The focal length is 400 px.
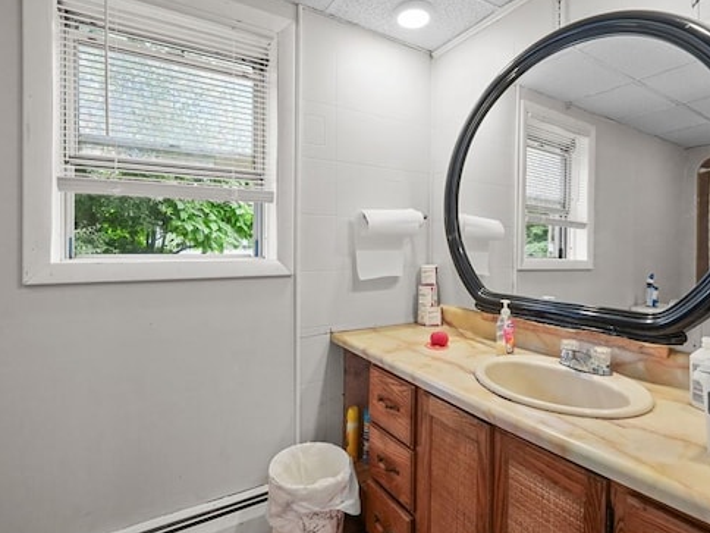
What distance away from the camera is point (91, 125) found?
1421 mm

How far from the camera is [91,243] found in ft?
4.96

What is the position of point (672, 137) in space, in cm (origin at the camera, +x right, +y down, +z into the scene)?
(93, -38, 109)

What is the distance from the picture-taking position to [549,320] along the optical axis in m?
1.43

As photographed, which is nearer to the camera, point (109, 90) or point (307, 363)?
point (109, 90)

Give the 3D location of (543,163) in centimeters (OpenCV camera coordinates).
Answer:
(72, -39, 145)

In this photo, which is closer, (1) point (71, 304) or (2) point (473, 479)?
(2) point (473, 479)

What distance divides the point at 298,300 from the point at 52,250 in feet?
2.77

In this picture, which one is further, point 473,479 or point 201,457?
point 201,457

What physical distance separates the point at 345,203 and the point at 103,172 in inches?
35.8

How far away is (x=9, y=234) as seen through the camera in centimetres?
131

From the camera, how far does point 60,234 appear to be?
4.67 ft

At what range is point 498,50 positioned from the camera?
5.36 ft

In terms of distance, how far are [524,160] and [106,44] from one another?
1563 mm

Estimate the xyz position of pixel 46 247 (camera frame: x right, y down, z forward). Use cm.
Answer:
(-97, -6, 134)

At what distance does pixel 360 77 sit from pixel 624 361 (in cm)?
156

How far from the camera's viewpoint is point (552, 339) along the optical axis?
142 cm

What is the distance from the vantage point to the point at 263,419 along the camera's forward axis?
171cm

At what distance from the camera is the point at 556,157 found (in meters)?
1.41

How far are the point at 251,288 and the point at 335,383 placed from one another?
58cm

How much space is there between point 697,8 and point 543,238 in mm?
800
